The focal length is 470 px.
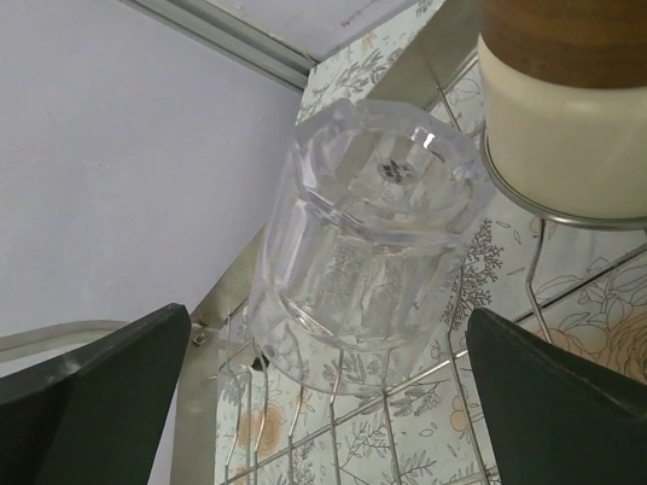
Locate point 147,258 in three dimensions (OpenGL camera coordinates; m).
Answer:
(-0.174, -0.016, -0.467)

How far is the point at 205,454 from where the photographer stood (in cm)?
31.3

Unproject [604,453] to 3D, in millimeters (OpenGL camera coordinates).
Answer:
(44, -33, -71)

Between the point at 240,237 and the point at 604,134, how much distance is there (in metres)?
0.434

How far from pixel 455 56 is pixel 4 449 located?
214mm

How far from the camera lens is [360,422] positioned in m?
0.273

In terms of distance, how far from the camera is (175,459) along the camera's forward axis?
11.89 inches

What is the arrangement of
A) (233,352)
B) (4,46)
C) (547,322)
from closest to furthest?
(547,322) → (233,352) → (4,46)

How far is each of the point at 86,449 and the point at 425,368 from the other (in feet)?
0.601

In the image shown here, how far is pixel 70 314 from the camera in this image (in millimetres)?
432

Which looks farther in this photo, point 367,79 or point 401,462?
point 367,79

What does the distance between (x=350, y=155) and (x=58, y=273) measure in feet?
1.244

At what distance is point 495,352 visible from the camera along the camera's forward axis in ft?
0.399

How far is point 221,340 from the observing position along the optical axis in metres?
0.370

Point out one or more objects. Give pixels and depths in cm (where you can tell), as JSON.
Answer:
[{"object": "clear glass", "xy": [367, 240]}, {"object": "dish rack", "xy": [336, 445], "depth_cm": 28.4}, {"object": "cream-and-brown cup", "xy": [596, 83], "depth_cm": 10.0}]

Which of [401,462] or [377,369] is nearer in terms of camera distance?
[377,369]

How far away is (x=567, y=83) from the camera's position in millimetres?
103

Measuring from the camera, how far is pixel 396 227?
0.451 ft
